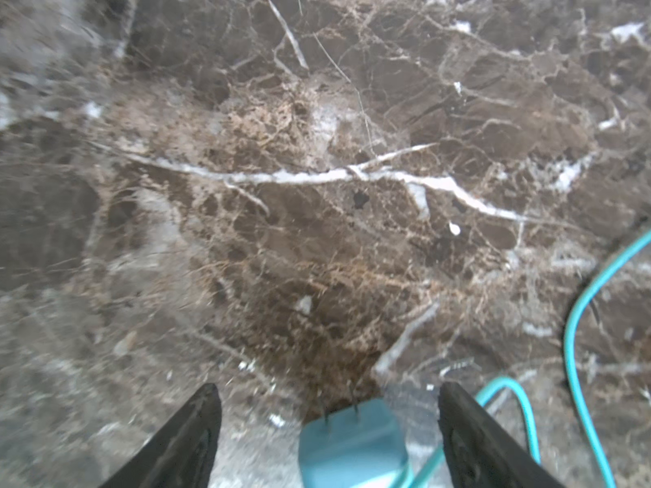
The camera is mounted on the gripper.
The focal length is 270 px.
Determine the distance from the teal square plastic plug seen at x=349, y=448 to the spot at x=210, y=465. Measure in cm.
~5cm

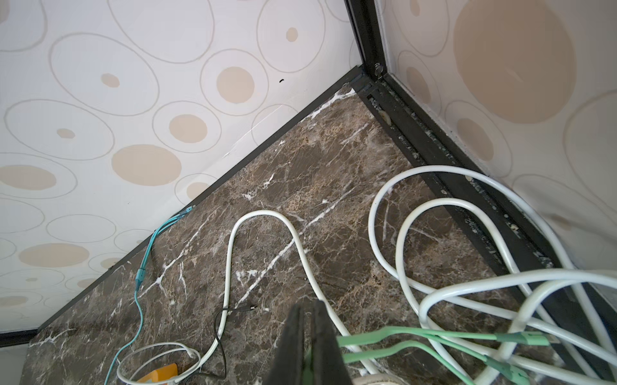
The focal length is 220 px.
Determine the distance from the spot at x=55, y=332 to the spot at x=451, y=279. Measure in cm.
~93cm

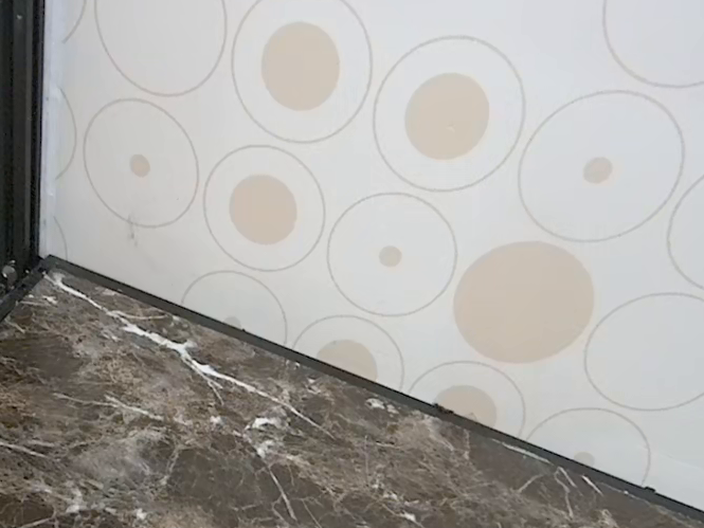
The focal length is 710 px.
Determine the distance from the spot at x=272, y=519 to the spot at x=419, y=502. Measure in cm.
~12cm

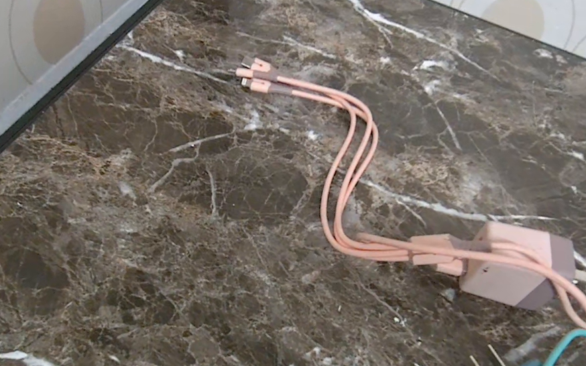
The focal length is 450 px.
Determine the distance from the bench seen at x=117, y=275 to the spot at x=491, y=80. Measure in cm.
~32cm

